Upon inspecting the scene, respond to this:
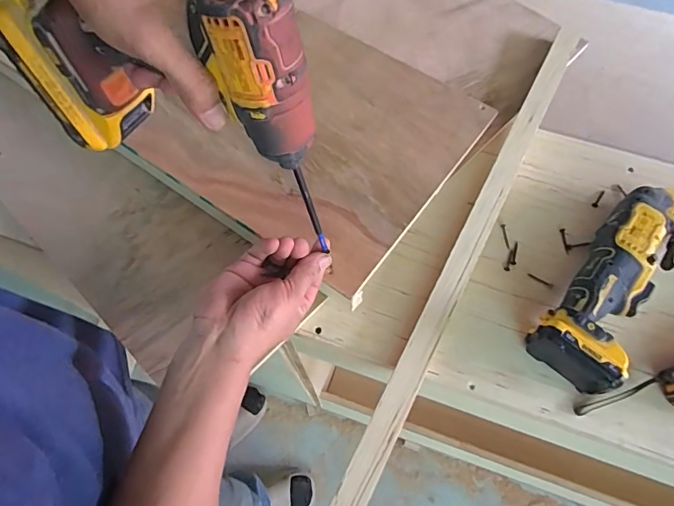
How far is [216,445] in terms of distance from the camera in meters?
0.35

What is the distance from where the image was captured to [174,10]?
0.896 feet

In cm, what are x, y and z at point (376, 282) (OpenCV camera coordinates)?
(4.6, 3.4, 52.1)

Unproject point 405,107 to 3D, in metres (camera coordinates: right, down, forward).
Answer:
(0.092, -0.194, 0.598)

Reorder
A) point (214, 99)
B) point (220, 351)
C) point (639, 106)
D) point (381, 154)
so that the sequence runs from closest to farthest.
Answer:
point (214, 99), point (220, 351), point (381, 154), point (639, 106)

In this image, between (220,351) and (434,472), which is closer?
(220,351)

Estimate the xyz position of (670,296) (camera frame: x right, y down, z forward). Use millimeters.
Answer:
(383, 50, 503)

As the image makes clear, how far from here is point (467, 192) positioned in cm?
56.9

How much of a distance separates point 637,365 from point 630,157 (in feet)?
0.91

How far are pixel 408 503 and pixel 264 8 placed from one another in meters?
1.28

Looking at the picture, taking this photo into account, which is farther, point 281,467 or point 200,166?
point 281,467

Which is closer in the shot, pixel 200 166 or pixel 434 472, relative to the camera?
pixel 200 166

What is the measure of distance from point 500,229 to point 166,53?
0.41m

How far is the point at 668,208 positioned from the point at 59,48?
1.982 ft

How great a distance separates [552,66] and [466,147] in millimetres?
190

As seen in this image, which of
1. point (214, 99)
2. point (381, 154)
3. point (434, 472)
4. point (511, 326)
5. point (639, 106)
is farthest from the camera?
point (639, 106)

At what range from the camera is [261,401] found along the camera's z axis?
128.6 centimetres

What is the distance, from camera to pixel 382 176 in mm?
542

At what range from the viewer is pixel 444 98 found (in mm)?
613

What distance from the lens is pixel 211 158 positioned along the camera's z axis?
54.4cm

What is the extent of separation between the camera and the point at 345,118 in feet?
1.92

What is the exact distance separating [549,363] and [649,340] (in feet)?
0.40

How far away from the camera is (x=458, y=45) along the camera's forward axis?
67.0 cm
